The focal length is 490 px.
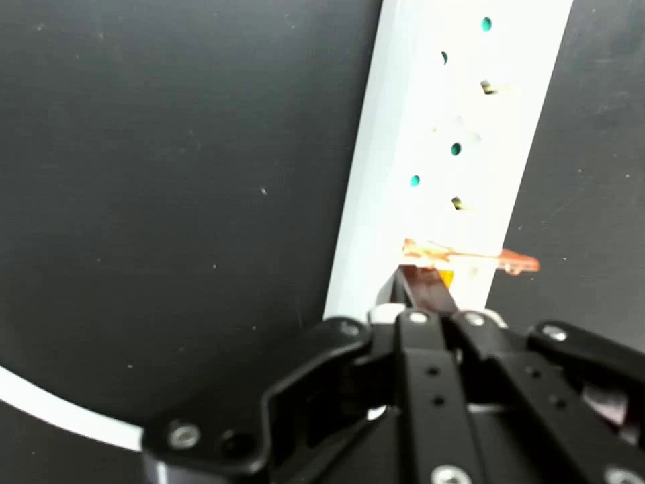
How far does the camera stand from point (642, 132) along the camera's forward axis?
0.23 m

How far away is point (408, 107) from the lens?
0.17 meters

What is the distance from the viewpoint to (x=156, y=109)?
0.17m

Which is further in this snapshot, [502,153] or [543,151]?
[543,151]

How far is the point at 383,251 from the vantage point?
176mm

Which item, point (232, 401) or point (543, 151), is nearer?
point (232, 401)

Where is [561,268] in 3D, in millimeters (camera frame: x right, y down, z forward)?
(118, 13, 241)

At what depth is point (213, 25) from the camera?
0.16 meters

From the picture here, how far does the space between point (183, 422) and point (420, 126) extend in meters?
0.12

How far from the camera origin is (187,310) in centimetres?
19.1

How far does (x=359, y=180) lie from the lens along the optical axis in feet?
0.61

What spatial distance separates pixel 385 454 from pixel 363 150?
0.406 feet

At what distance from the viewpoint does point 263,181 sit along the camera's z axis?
184mm

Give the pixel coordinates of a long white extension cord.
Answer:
[475,101]

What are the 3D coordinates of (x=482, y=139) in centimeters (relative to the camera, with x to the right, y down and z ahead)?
(5.9, -3.8, 18.0)

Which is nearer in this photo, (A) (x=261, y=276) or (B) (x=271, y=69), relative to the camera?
(B) (x=271, y=69)

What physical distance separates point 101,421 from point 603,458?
181mm
